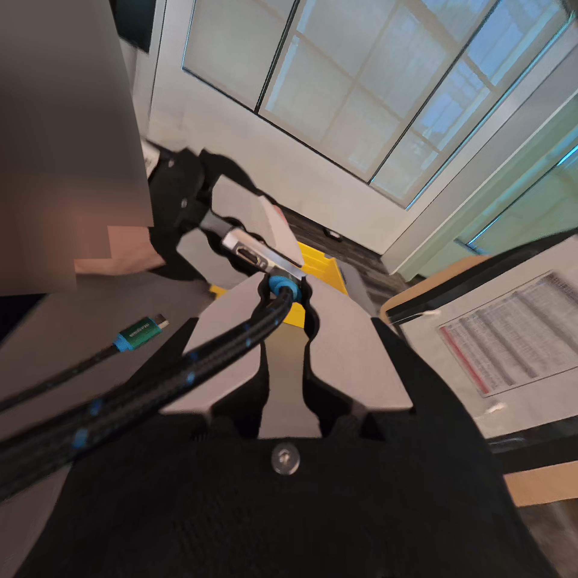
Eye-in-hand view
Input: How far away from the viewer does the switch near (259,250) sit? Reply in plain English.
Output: The camera is 5.9 inches from the switch near (259,250).
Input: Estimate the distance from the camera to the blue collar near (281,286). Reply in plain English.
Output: 4.8 inches or so.
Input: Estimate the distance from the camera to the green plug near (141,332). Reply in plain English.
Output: The camera is 9.5 inches from the green plug near (141,332).
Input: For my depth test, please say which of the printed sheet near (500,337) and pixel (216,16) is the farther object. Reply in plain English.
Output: Pixel (216,16) is farther.
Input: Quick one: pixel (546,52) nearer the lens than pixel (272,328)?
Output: No.
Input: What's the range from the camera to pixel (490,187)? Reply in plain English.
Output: It's 115.8 inches away.
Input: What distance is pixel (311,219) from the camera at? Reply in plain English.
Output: Looks like 127.6 inches.
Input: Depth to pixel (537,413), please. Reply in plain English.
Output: I'd say 11.9 inches.
